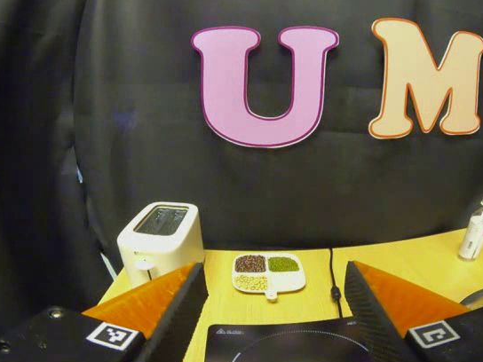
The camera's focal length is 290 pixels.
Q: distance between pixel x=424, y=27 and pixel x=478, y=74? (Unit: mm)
Approx. 198 millimeters.
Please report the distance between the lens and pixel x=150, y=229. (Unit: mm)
Approx. 506 millimeters.
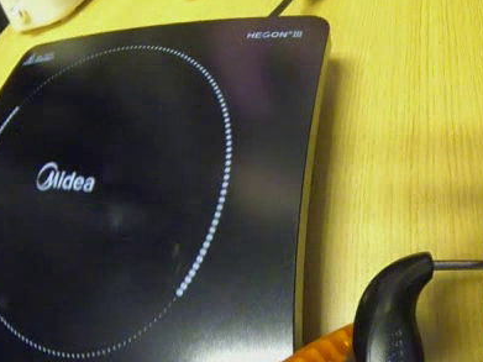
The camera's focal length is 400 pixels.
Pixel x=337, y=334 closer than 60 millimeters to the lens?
Nope.
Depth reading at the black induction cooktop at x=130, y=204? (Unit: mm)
Approx. 188 millimeters.
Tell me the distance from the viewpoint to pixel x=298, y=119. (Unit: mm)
Approx. 183 millimeters.
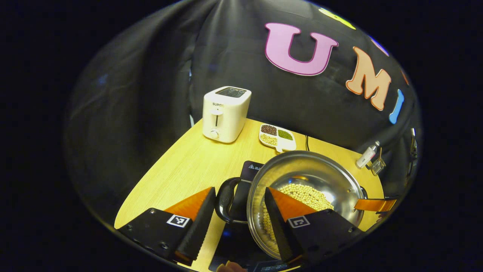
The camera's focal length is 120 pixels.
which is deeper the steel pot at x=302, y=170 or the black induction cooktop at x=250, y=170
The black induction cooktop.
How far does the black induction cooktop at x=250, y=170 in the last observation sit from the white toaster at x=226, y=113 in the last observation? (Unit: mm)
Approx. 178 millimeters.
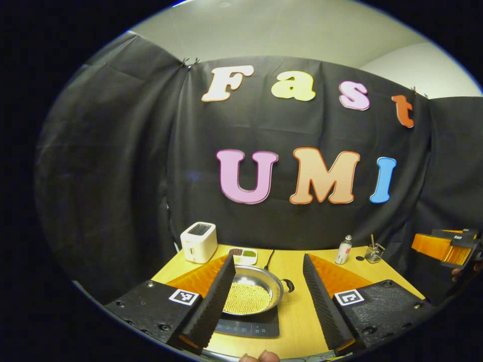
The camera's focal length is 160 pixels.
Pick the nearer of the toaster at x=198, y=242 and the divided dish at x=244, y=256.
The toaster.
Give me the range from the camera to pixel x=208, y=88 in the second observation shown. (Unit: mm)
Approx. 209 millimeters.
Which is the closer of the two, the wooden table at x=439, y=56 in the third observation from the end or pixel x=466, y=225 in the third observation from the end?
Pixel x=466, y=225 in the third observation from the end.
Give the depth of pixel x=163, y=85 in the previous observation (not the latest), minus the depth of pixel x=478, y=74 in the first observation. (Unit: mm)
-72 millimeters.
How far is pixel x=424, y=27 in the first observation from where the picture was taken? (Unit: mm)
Approx. 446 millimeters.
